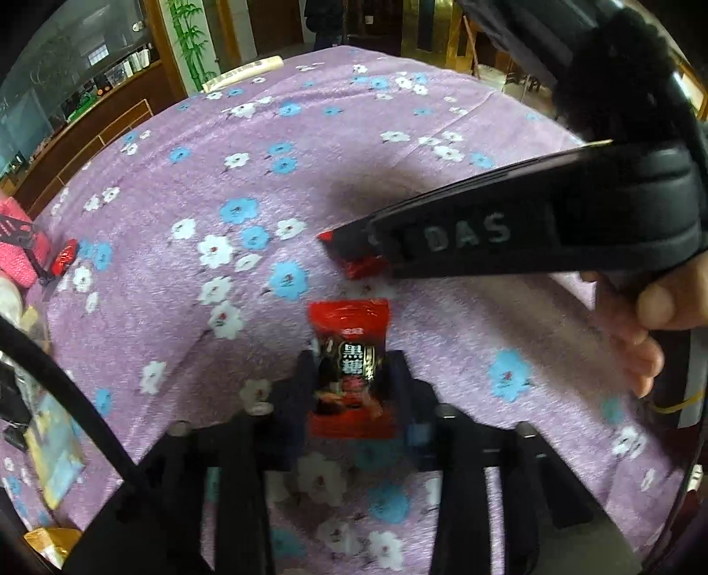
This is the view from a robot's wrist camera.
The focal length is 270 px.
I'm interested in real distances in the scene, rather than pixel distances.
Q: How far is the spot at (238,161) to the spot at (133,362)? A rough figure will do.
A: ~18 centimeters
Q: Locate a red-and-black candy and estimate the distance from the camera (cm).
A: (349,366), 11 centimeters
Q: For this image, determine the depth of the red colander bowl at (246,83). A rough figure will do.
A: no red colander bowl visible
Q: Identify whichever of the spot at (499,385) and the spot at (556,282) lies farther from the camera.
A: the spot at (556,282)
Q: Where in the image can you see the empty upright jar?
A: can't see any empty upright jar
